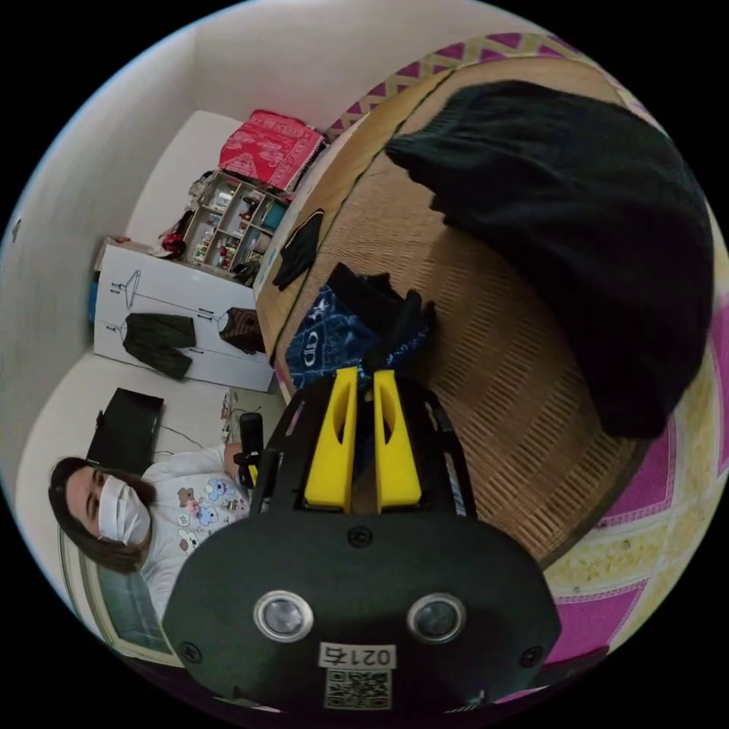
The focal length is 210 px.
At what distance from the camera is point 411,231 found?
0.342 metres

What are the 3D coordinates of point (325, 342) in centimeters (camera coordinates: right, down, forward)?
(-8.8, -5.9, 45.8)

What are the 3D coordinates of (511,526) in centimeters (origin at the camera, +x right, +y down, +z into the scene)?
(14.8, 15.9, 15.3)

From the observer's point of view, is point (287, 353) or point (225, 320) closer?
point (287, 353)

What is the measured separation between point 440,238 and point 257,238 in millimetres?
2802

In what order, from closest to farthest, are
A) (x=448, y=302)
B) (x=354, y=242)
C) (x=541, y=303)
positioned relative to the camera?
(x=541, y=303) < (x=448, y=302) < (x=354, y=242)

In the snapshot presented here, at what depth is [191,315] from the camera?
189.5 cm

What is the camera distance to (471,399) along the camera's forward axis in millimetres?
221

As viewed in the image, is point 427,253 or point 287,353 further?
point 287,353

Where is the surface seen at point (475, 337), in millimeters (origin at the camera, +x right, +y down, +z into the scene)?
(127, -38, 229)

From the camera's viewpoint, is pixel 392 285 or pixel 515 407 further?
pixel 392 285

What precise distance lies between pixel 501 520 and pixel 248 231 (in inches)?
122.99

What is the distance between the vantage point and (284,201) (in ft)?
6.690

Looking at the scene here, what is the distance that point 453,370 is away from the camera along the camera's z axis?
24.5cm

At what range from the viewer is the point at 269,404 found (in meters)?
2.246

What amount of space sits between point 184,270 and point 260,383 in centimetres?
172.8

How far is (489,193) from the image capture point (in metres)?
0.115

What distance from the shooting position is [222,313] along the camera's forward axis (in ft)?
6.826

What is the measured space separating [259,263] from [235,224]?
73.0 cm

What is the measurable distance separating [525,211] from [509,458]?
0.214 metres

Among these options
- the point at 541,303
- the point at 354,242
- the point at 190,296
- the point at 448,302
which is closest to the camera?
the point at 541,303

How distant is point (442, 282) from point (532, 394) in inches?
7.42

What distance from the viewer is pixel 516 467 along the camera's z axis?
169 millimetres
